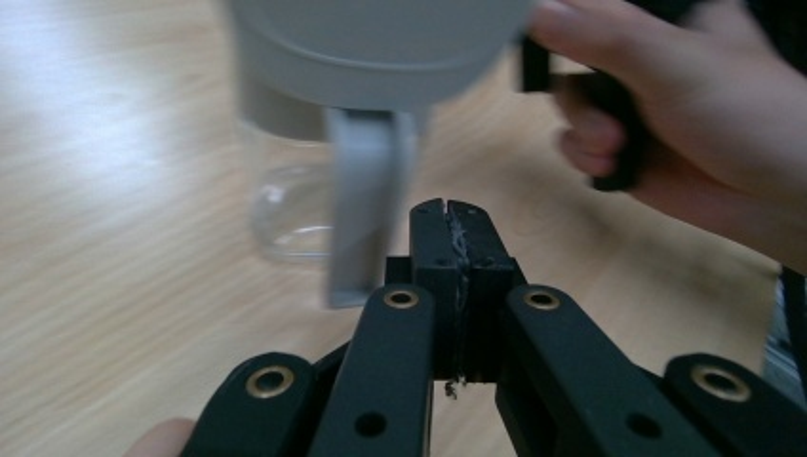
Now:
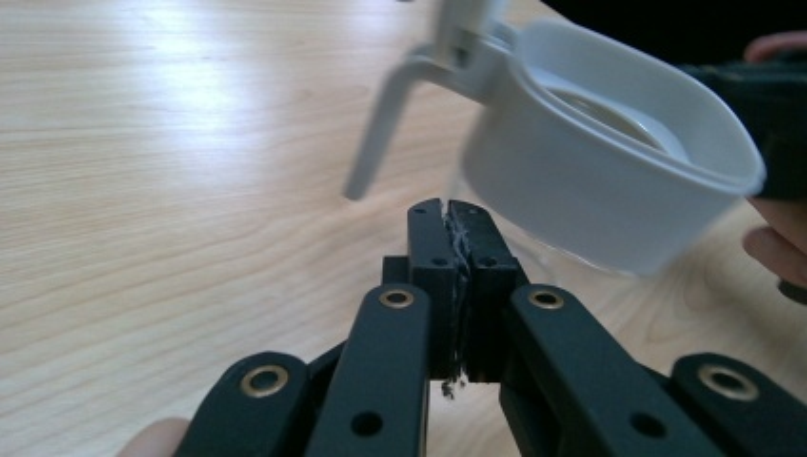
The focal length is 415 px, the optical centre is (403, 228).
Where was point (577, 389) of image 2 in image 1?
on the gripper
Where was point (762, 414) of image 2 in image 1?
on the gripper
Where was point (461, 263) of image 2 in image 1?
on the gripper
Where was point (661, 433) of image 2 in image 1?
on the gripper
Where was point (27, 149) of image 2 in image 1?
out of view
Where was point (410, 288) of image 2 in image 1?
on the gripper
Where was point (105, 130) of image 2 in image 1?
out of view
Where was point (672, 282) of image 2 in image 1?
hidden
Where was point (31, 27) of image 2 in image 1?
out of view
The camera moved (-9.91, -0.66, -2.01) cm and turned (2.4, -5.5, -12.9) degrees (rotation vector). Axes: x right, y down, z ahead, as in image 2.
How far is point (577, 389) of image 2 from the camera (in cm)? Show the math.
Same point in image 1: it moves with the camera, so can't triangulate
Depth by eye ≈ 5.3 cm
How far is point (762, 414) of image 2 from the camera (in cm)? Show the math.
Same point in image 1: it moves with the camera, so can't triangulate
Depth by eye ≈ 5.1 cm
